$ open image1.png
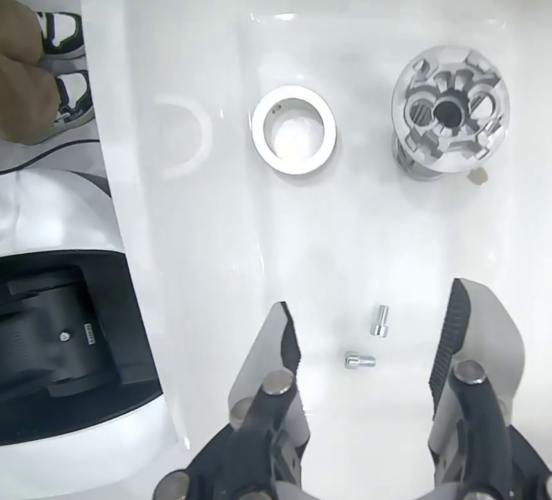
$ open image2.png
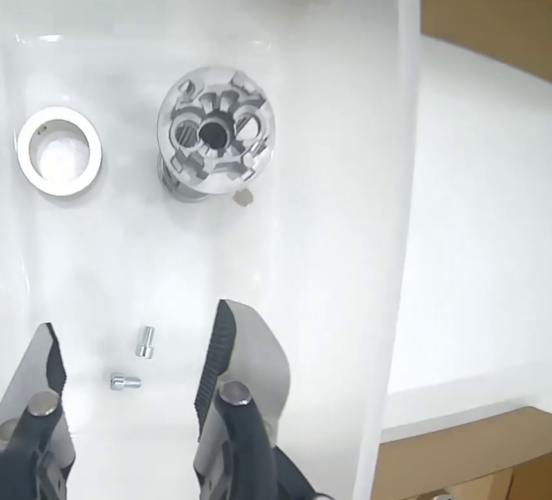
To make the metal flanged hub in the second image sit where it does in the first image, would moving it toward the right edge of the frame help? yes
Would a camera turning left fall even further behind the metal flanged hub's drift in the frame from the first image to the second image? no
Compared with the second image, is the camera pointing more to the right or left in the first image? left
